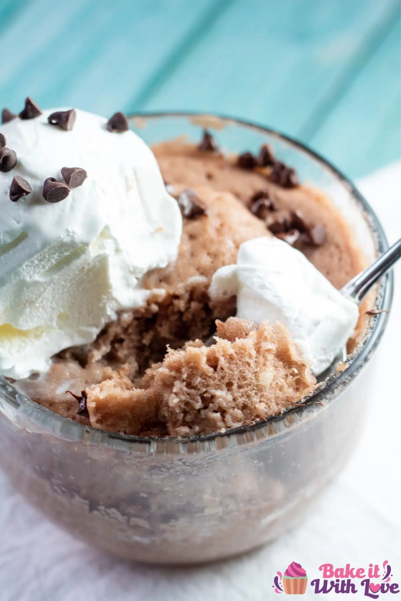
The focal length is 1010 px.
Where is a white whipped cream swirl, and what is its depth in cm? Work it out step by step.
Location: (289, 297)
Opposite edges: (237, 259), (346, 341)
Size in the image = sqrt((346 - 237)^2 + (341 - 259)^2) = 136 px
Actual size ≈ 3.0 cm
Distance from the camera = focal length * actual size / size in the image = 1010 * 3.0 / 136 = 22.3 cm
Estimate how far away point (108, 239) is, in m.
0.222
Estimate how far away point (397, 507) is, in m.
0.258
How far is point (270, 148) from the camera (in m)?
0.285
